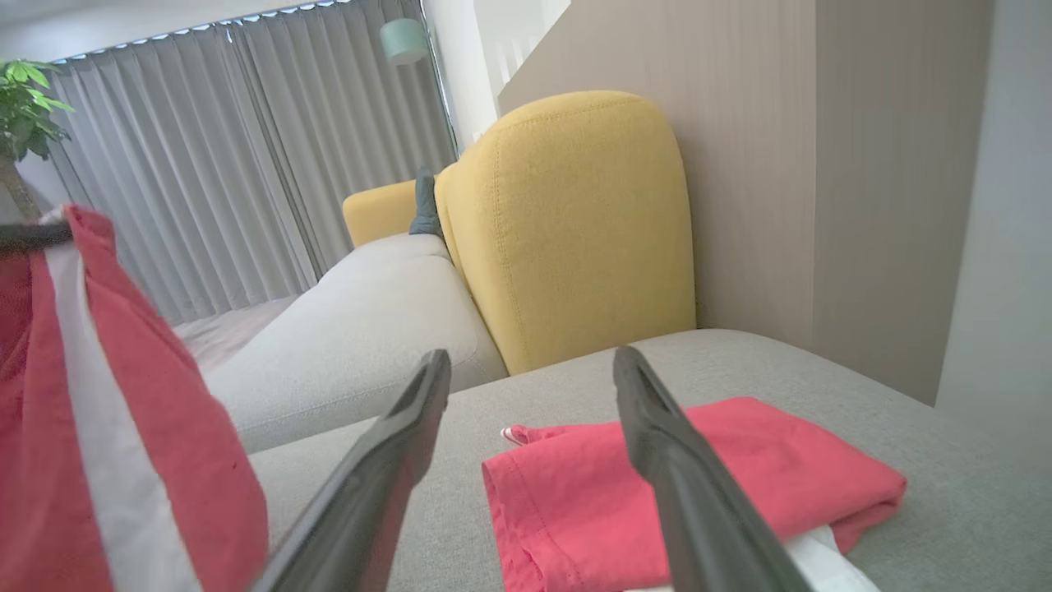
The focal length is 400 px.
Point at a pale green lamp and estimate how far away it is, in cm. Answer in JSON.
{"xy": [403, 41], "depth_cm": 279.9}
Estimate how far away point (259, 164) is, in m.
3.19
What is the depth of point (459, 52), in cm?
213.8
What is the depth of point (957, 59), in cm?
42.0
